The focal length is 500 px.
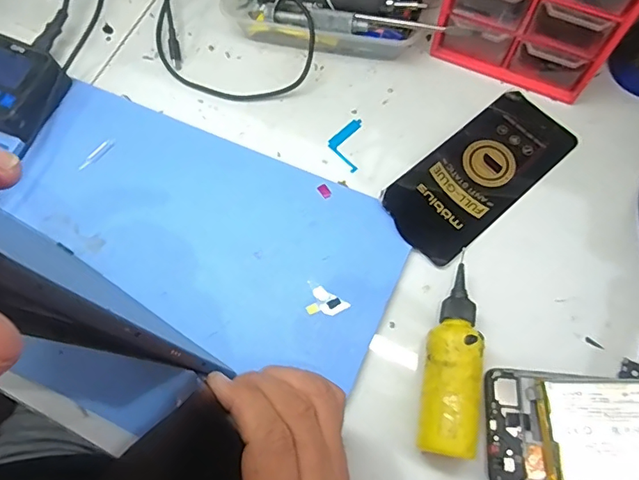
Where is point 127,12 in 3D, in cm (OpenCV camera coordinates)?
(-17.4, -20.5, 45.8)

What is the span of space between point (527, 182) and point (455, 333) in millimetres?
146

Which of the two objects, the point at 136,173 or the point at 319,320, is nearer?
the point at 319,320

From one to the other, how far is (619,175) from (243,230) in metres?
0.286

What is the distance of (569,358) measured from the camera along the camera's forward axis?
1.123 ft

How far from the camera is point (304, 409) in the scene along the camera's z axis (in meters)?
0.242

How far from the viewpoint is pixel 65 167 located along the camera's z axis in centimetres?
39.7

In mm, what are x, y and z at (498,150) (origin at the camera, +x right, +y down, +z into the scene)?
(140, -70, 400)

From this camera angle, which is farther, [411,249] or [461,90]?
[461,90]

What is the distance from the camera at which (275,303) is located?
1.152 feet

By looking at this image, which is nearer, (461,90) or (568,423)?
(568,423)

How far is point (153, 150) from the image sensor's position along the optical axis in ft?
1.307

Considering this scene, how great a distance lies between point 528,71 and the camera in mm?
422

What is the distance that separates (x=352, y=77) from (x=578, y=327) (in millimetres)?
259

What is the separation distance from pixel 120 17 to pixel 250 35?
120 mm

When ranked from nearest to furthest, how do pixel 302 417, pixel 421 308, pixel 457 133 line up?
pixel 302 417, pixel 421 308, pixel 457 133

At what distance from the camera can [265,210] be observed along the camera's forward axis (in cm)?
37.7

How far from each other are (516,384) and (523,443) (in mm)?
36

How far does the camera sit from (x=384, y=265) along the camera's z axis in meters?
0.360

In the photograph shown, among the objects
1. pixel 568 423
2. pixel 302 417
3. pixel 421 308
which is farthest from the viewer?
pixel 421 308

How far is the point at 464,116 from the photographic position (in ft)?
1.344

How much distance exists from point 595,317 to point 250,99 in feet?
1.022

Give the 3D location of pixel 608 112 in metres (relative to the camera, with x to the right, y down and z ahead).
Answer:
(0.230, -0.101, 0.412)
